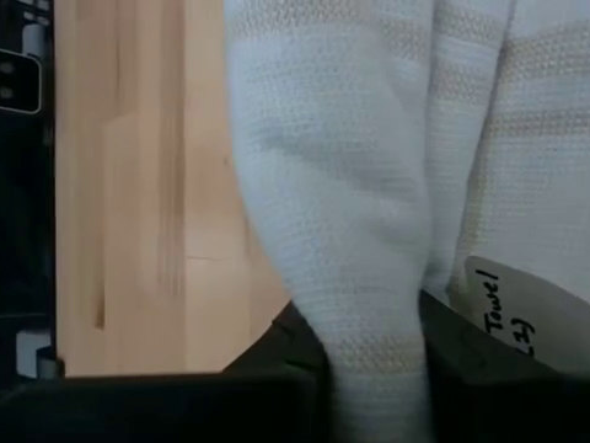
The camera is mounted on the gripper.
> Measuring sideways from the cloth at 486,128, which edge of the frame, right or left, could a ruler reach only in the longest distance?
left
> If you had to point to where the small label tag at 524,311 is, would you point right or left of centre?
right
